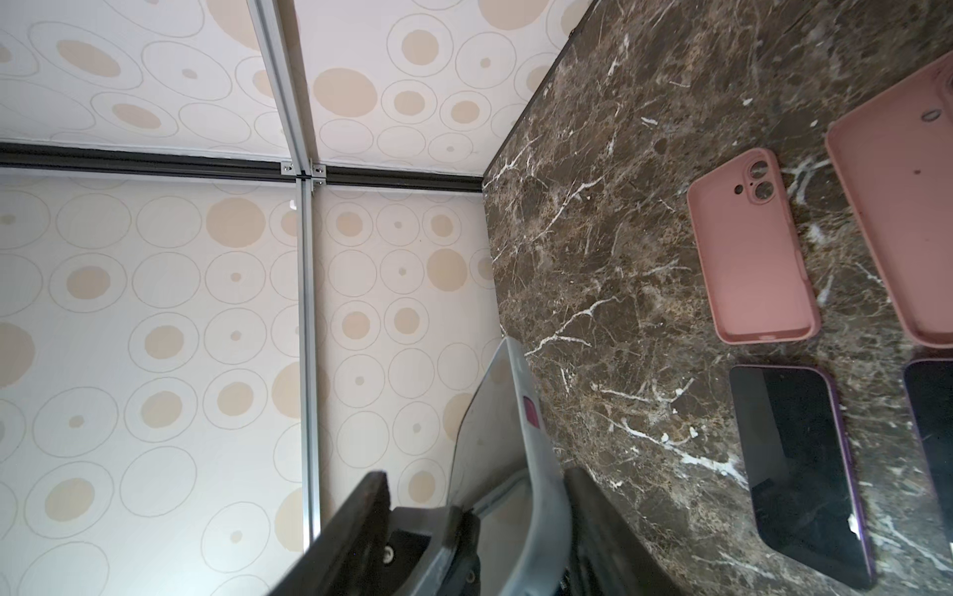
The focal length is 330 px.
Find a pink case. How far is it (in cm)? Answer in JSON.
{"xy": [762, 303], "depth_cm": 28.3}
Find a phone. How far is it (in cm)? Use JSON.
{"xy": [809, 514], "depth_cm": 25.8}
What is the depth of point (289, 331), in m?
0.693
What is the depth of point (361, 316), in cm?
74.8
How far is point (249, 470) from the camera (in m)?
0.620
